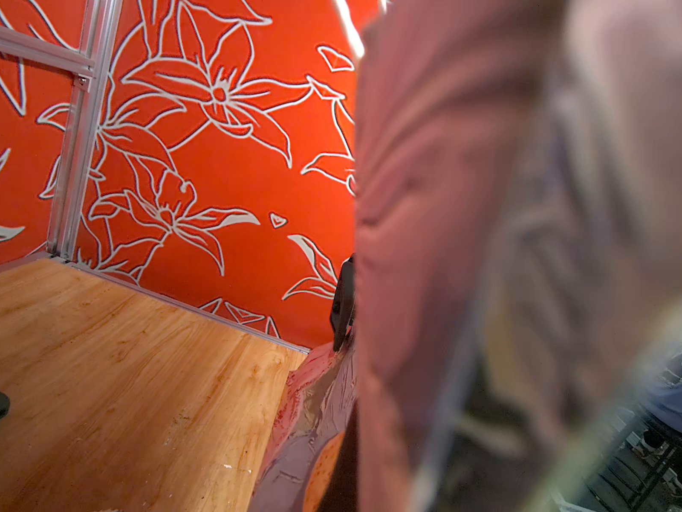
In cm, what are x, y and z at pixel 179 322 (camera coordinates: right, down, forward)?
(-27.7, 10.7, 53.6)

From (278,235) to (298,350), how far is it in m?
0.213

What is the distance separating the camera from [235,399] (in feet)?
1.463

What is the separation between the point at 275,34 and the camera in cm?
52.1

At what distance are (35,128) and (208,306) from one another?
1.372 ft

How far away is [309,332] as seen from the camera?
623mm

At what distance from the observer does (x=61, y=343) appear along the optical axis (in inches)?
17.59

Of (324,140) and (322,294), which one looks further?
(322,294)

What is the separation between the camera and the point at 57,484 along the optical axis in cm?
32.4

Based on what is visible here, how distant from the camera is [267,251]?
0.603 metres

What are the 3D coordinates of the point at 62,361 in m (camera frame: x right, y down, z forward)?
(-0.366, 0.130, 0.426)

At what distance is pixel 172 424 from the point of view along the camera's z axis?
1.295 feet

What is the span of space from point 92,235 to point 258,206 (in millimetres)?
351

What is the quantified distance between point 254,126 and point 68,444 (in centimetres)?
48.9

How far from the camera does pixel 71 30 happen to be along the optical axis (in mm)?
549

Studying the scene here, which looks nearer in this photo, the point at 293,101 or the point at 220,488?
the point at 220,488

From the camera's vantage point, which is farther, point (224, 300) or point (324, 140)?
point (224, 300)

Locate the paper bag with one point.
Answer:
[510, 222]
